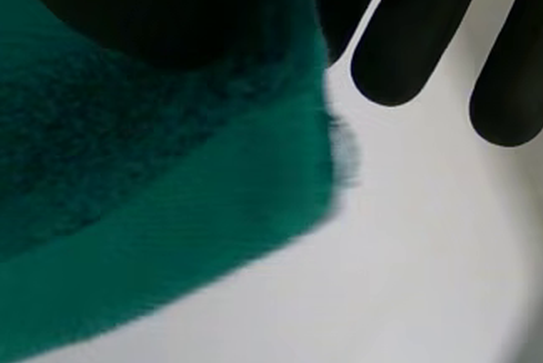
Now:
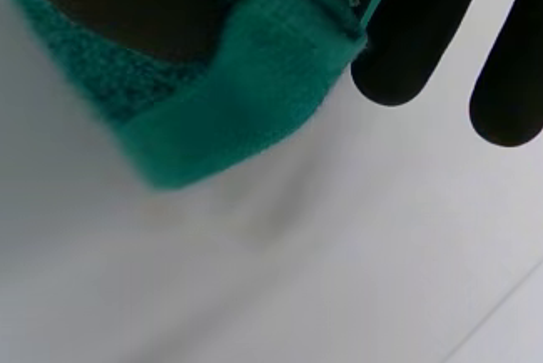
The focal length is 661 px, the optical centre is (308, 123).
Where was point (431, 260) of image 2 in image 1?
out of view
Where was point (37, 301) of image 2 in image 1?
out of view
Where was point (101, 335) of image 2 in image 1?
out of view
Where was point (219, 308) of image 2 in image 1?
out of view
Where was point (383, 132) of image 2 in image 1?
out of view
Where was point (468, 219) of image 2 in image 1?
out of view
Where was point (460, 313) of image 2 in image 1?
out of view
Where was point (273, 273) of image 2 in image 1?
out of view
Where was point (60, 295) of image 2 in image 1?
out of view
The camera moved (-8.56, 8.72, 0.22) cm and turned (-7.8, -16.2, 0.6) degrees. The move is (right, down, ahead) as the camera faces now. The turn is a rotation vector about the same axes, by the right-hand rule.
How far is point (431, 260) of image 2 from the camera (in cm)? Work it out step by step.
Match in image 1: out of view, so can't triangulate
Depth ≈ 26.3 cm
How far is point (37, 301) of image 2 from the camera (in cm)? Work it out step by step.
Match in image 1: out of view, so can't triangulate
Depth ≈ 17.3 cm
